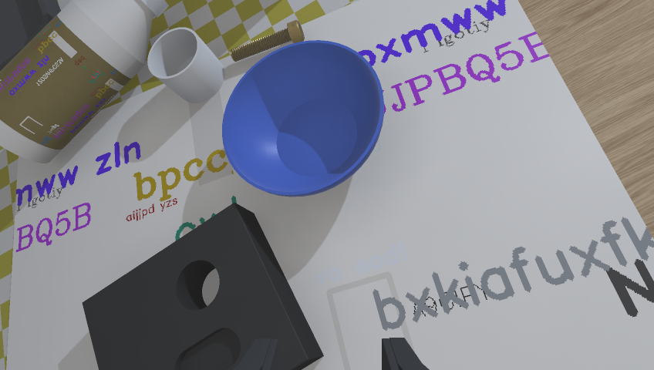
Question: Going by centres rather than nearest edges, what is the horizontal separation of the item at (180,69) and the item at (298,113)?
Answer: around 116 mm

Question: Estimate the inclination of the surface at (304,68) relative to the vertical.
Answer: around 32°

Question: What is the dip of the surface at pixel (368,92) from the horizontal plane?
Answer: around 57°

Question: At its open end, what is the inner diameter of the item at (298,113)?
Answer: around 99 mm

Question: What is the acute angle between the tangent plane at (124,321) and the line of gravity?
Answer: around 90°

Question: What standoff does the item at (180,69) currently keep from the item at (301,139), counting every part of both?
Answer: around 44 mm

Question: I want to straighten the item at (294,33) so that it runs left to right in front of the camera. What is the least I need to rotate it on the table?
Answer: around 11°

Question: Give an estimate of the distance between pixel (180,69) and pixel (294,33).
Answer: around 99 mm

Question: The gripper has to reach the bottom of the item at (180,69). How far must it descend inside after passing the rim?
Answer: around 29 mm

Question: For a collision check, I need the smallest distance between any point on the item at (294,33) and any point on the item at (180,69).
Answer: around 12 mm

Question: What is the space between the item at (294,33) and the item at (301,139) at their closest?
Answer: around 34 mm

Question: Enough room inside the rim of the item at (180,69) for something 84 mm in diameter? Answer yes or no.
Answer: no

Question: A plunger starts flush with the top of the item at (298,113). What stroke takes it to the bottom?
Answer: around 34 mm

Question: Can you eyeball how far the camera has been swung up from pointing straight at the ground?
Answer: around 25°

